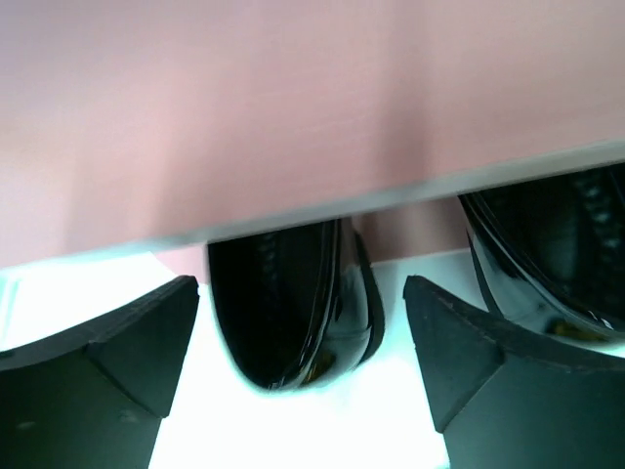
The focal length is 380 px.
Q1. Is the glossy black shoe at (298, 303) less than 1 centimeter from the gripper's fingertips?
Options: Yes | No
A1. No

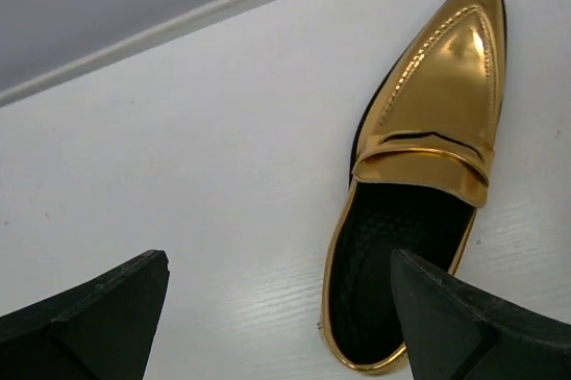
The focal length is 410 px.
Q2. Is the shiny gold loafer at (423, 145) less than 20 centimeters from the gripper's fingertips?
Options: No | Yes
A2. Yes

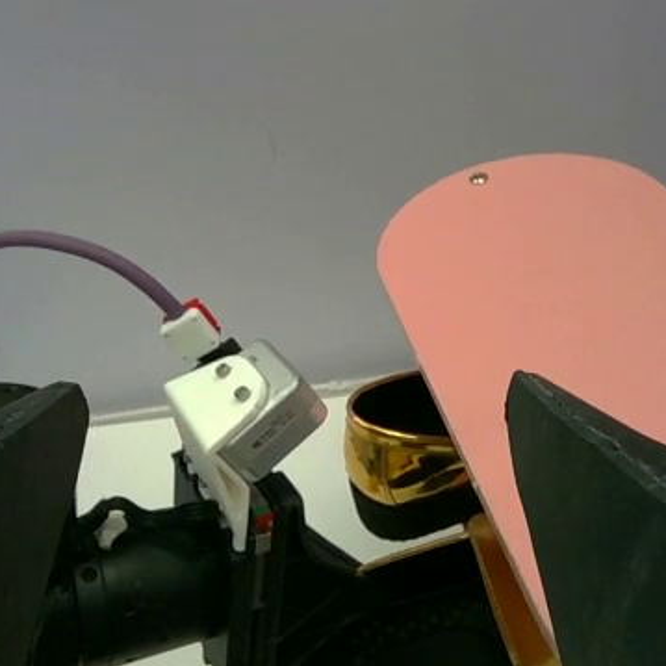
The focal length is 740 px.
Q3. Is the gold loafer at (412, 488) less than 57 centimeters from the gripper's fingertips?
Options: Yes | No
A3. Yes

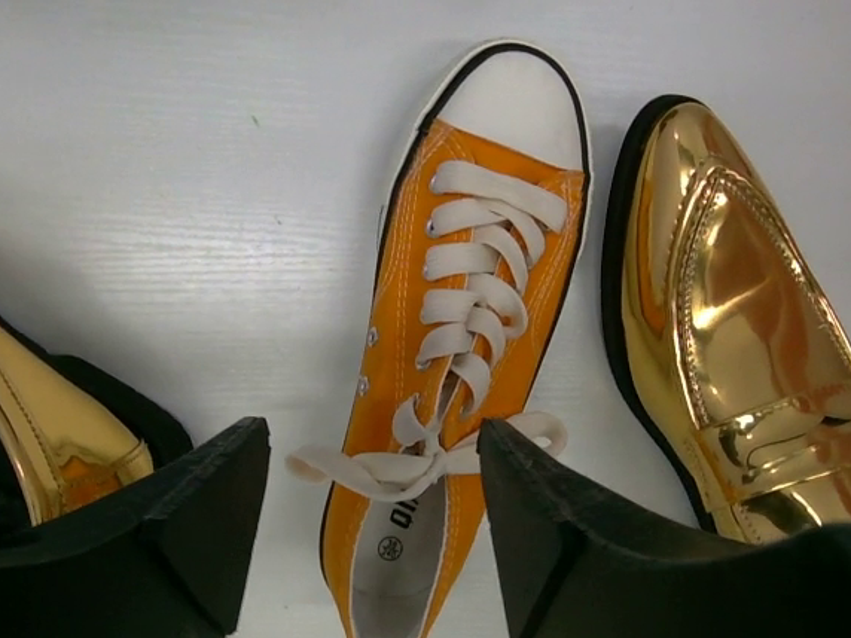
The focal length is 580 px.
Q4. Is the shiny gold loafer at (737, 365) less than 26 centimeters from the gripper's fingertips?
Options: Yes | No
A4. Yes

